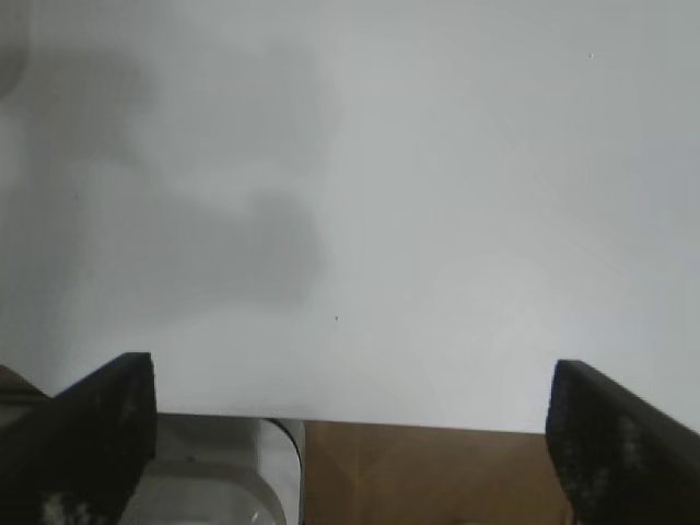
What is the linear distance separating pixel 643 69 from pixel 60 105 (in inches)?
11.76

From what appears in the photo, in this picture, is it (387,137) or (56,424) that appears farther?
(387,137)

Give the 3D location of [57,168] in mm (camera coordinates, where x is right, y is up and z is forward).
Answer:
(-152, 42, 286)

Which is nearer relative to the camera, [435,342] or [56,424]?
[56,424]

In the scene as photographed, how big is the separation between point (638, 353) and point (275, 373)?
0.194 m

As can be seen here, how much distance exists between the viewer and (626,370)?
0.302 metres

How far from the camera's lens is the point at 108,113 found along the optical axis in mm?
286

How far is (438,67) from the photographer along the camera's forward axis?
0.945ft

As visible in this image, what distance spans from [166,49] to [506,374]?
244mm

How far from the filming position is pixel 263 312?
0.961 ft

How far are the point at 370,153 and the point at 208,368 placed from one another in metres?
0.141

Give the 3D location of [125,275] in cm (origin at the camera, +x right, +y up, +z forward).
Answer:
(-11.9, -1.2, 29.0)

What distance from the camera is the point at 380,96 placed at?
0.288 meters

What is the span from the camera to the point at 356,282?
0.963 feet

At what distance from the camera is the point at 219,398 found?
11.65 inches

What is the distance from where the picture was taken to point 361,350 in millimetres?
296

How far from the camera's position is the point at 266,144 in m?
0.288

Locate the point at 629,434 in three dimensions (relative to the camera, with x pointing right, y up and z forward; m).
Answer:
(0.045, -0.030, 0.092)

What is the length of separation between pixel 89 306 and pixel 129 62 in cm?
12.7

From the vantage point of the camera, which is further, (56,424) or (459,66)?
(459,66)

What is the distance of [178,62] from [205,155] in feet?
0.158
